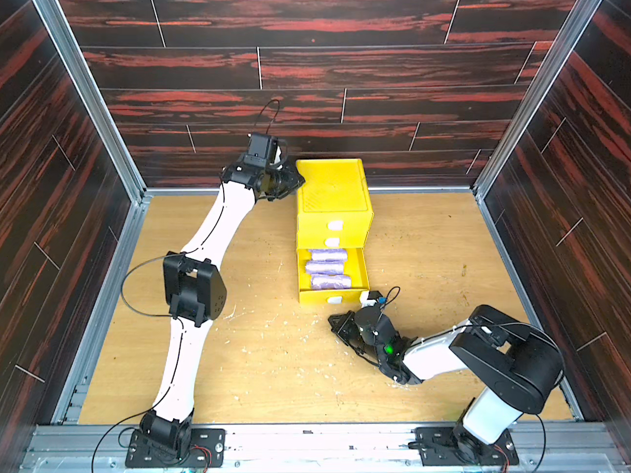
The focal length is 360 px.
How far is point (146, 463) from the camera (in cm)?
73.2
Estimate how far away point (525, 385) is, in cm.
45.1
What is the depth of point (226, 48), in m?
0.872
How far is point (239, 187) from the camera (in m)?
0.689
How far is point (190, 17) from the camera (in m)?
0.825
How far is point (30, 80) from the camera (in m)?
0.772
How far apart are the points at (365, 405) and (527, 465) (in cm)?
33.4
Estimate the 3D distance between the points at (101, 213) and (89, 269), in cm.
16.7
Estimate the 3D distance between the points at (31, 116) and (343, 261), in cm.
82.0
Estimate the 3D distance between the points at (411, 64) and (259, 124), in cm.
43.6
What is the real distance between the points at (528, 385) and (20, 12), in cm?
111.1
